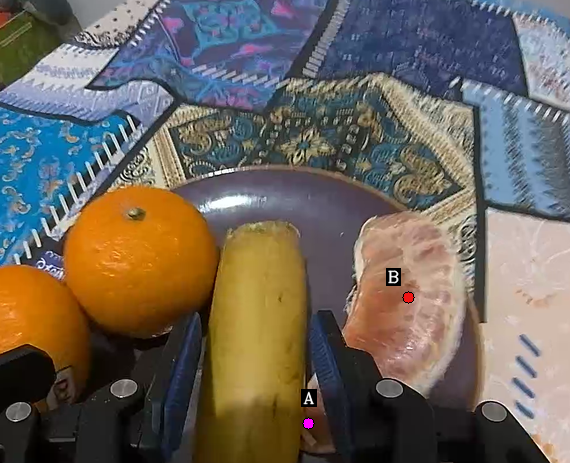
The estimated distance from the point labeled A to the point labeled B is 5.8 cm.
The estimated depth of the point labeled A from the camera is 11.2 cm.
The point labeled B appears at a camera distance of 12.6 cm.
